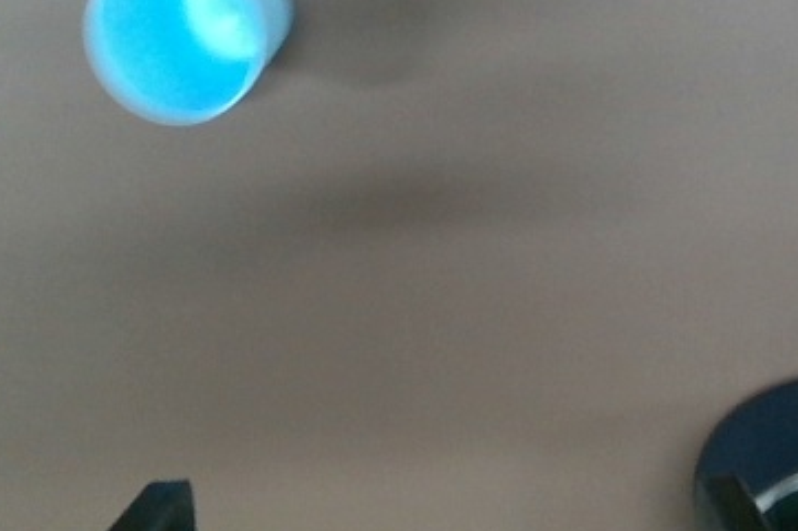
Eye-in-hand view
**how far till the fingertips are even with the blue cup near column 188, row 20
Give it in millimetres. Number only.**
298

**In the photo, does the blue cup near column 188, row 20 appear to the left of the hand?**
yes

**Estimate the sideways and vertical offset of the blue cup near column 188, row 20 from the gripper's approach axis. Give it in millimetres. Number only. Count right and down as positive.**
-153, -108

